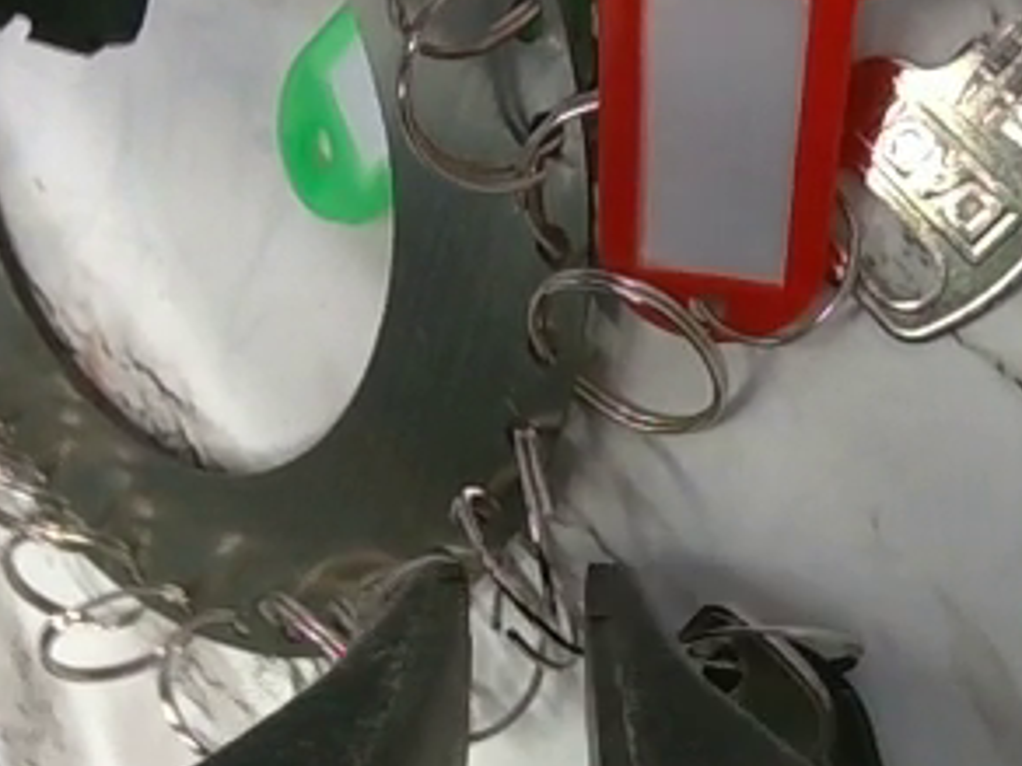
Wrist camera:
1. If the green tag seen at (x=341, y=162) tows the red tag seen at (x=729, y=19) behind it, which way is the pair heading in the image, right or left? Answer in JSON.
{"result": "left"}
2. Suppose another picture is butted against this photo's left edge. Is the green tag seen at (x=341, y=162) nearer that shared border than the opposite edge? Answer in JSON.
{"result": "yes"}
